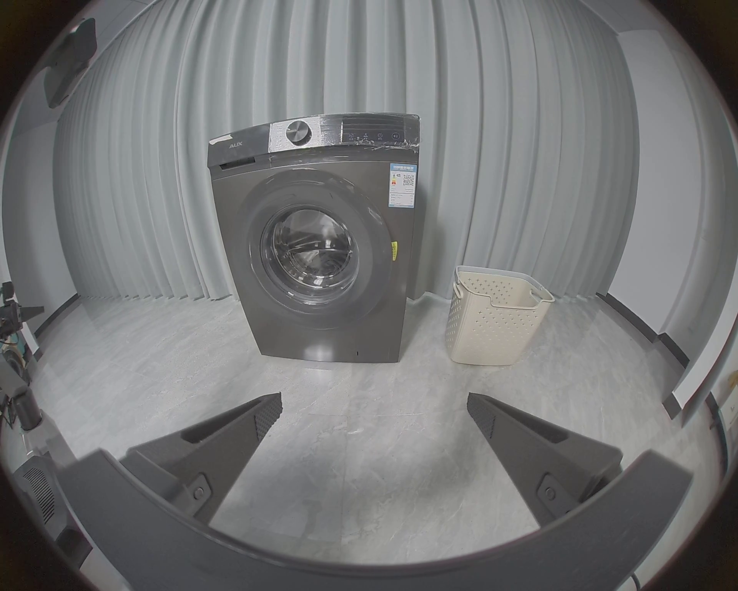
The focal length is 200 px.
The spot at pixel [299, 383] or the spot at pixel [194, 318], which one's closer? -> spot at pixel [299, 383]
Range to the spot at pixel [298, 131]? Answer in millimeters. A rough figure will do. Leave out the unit. -> 381
What is the true 3D distance from the spot at pixel [298, 131] to the spot at pixel [347, 274]? Answer in millimeters. A rough figure will do. Leave out the unit. -> 431
Camera-to-spot at pixel [347, 274] range? Answer in millimeters. A rough figure will do. Leave out the unit. -> 644
What's the front-to-back distance from the spot at pixel [354, 140] to the spot at pixel [289, 374], relative to the camera? Answer in millimeters. A rough figure will do. Leave out the unit. -> 336
does the camera sit more than 400 mm from the spot at pixel [361, 392] -> Yep
